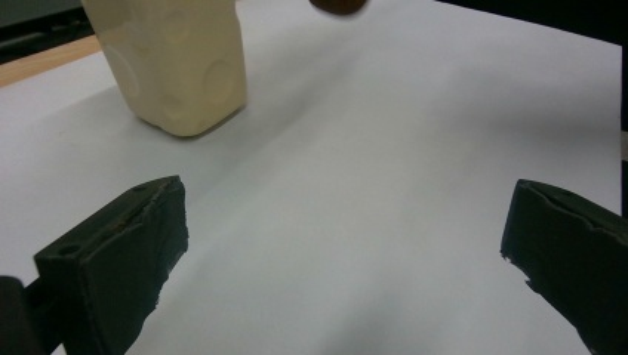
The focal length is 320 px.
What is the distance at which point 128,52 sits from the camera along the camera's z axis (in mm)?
215

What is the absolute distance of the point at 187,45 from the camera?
0.209 m

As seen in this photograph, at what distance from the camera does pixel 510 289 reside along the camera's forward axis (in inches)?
7.31

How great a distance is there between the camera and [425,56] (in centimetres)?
38.5

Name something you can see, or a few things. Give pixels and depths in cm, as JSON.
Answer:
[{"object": "cream container", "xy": [178, 67], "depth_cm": 21.3}]

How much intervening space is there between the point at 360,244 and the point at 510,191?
12.7 centimetres

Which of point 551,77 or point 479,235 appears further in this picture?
point 551,77

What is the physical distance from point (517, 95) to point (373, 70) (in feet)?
0.499

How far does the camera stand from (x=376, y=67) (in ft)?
1.190

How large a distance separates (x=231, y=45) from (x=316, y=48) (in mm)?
171

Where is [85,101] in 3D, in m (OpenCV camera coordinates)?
(-0.211, -0.071, 0.294)

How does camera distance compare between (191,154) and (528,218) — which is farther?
(191,154)

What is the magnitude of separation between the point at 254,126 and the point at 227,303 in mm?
155

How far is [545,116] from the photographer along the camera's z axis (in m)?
0.311

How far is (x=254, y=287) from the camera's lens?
0.589 ft

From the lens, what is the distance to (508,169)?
256 mm

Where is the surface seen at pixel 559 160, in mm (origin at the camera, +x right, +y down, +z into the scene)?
(204, -15, 266)

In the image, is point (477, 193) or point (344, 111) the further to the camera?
point (344, 111)
